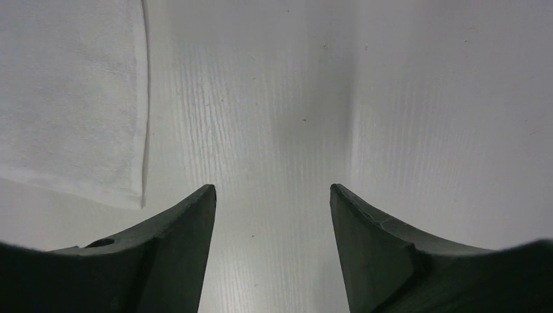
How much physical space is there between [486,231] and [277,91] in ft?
0.629

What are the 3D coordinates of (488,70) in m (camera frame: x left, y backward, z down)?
(-0.135, -0.177, -0.055)

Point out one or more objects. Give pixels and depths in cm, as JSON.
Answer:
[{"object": "table", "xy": [417, 130], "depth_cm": 19.4}]

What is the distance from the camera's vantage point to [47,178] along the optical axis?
24.0 centimetres

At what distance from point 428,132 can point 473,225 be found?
0.086 meters

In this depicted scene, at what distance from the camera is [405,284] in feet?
0.209

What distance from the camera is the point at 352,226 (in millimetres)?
107

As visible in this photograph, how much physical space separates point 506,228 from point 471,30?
0.148 metres

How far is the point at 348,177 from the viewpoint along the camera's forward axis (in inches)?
8.31

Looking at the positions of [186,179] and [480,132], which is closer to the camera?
[480,132]

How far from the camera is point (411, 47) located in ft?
0.582

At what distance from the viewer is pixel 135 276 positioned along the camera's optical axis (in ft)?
0.212

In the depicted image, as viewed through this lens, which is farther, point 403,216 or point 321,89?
point 403,216

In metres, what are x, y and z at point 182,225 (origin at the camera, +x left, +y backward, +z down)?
(0.031, -0.095, 0.023)

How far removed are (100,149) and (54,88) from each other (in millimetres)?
55

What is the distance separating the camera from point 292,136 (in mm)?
205

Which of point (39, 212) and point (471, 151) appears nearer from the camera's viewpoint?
point (471, 151)

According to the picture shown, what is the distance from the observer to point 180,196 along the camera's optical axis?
0.232m
